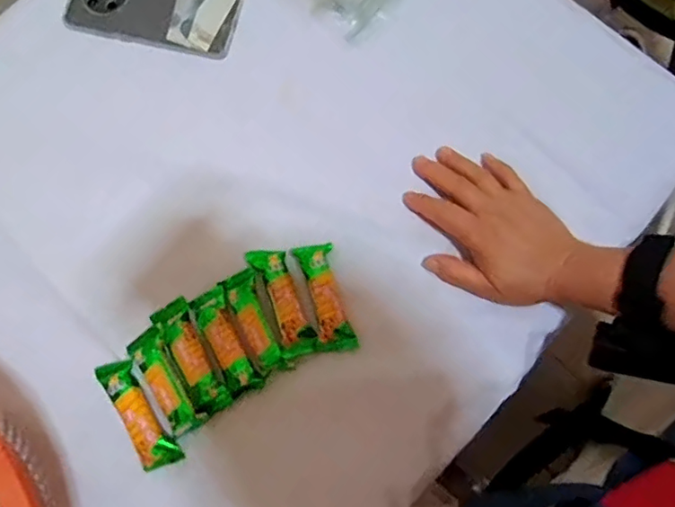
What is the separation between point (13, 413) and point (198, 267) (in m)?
0.19

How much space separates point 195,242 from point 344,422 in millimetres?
196

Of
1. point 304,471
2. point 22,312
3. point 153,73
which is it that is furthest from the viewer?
point 153,73

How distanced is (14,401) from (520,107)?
50.8 centimetres

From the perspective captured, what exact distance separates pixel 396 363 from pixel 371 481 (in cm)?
9.2

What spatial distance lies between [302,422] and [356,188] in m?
0.21

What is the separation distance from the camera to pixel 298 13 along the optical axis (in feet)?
1.74

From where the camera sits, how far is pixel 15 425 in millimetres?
441

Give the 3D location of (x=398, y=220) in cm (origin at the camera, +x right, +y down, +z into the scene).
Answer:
(5.4, -2.9, 49.1)

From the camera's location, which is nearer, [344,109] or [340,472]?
[340,472]

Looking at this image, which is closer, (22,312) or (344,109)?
(22,312)

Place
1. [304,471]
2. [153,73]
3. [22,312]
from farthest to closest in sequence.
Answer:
[153,73]
[22,312]
[304,471]

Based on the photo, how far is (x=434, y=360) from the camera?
1.493 ft

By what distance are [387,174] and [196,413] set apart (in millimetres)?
262

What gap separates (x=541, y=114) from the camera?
0.52m

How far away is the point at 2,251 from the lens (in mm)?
473

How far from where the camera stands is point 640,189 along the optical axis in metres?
0.51

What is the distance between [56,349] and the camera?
456 mm

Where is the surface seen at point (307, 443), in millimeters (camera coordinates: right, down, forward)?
(-23, 146, 425)

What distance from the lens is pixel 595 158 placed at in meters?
0.51

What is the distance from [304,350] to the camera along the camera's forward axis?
44.4cm

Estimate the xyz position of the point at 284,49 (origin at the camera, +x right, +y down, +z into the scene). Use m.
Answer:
(-0.050, -0.195, 0.528)

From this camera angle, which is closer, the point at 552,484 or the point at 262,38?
the point at 552,484
